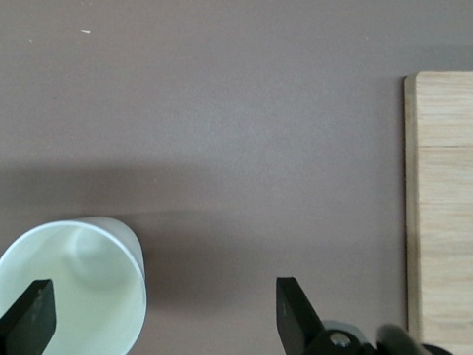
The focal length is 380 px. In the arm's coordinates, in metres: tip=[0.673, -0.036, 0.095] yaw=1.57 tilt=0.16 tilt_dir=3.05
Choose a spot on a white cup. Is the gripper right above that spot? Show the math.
White cup: pixel (91, 256)
Spot straight below the gripper: (170, 238)
Gap right in the picture ~ -0.055 m
Gap up in the picture ~ -0.011 m
Picture right, in the arm's axes = (cos(yaw), sin(yaw)) = (cos(1.57), sin(1.57)) = (0.001, 1.000)
Picture up, in the arm's axes = (-sin(yaw), cos(yaw)) = (-1.000, 0.001)
Move = gap right * picture right + gap up * picture up = -0.055 * (0.001, 1.000) + (-0.011) * (-1.000, 0.001) = (0.011, -0.055) m
New position = tip + move = (0.673, -0.036) + (0.011, -0.055) = (0.684, -0.091) m
Distance to move = sqrt(0.011**2 + (-0.055)**2) = 0.056 m
Lined up (within 0.02 m)? 0.056 >= 0.02, so no
